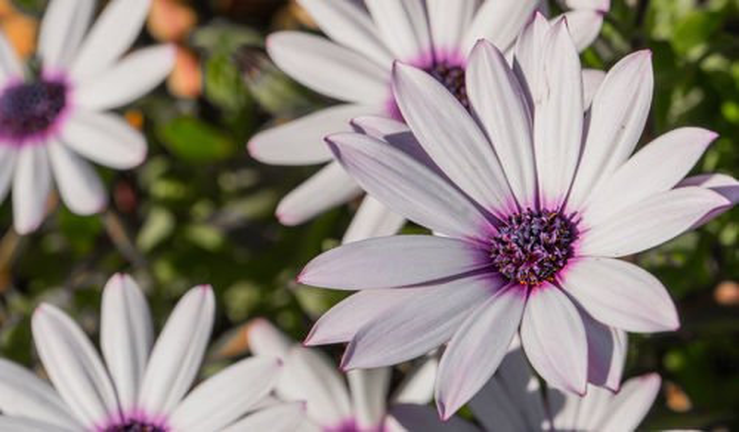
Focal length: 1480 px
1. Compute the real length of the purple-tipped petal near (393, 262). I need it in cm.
Approximately 2.6 centimeters
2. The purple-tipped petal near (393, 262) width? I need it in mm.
Approximately 7 millimeters
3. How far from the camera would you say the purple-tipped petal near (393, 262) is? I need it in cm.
Approximately 20.6 centimeters
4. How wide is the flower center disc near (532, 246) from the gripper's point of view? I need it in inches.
Approximately 0.5 inches
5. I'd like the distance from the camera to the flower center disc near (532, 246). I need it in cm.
Approximately 21.8 centimeters
